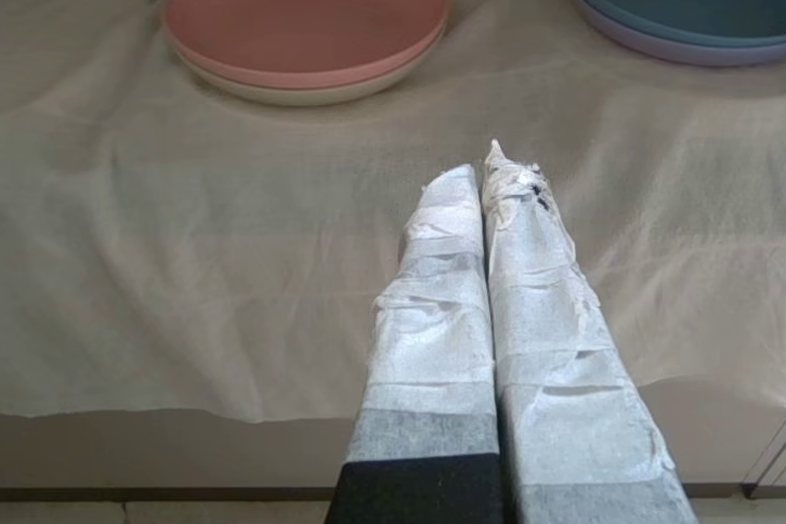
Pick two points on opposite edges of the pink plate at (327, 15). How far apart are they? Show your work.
Actual size ~ 18.6 cm
Endpoints: (164, 15), (447, 15)
Size in pixels = 447 - 164 = 283 px
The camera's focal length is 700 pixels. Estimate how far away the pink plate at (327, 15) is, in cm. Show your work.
Depth = focal length * actual size / size in pixels = 700 * 18.6 / 283 = 46.0 cm
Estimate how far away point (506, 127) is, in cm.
43.4
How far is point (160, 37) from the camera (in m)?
0.472
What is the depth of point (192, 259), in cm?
43.9
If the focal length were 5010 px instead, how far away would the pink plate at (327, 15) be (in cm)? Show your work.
Depth = focal length * actual size / size in pixels = 5010 * 18.6 / 283 = 329.3 cm
